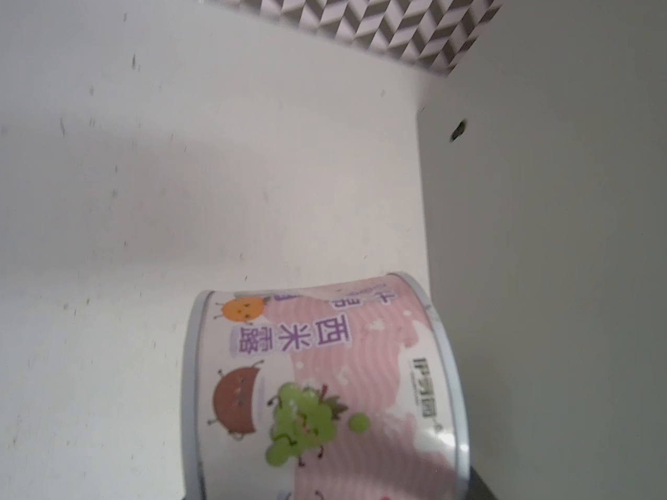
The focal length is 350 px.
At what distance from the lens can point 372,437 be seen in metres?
0.067

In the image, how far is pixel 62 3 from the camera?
1.142 ft

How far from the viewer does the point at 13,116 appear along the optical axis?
0.965ft

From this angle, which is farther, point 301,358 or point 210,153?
point 210,153

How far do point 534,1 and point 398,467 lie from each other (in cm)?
36.7

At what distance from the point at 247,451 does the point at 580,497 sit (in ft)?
0.835

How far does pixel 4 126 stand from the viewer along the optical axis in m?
0.289

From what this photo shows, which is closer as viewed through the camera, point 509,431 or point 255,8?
point 509,431

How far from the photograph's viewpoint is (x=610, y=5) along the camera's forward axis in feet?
0.825

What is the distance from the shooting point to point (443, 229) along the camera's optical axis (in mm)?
379

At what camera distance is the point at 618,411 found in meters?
0.203

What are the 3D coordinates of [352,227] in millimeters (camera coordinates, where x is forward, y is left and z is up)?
(379, -21, 20)

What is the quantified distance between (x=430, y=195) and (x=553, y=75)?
152 millimetres

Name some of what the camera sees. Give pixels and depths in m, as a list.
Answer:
- pink-labelled can [319,418]: 0.067 m

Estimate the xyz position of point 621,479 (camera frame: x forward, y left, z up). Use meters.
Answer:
(0.195, -0.166, -0.124)

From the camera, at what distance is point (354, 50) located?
470mm

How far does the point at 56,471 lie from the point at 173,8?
0.420m

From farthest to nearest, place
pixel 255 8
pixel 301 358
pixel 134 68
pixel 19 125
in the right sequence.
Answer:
pixel 255 8
pixel 134 68
pixel 19 125
pixel 301 358
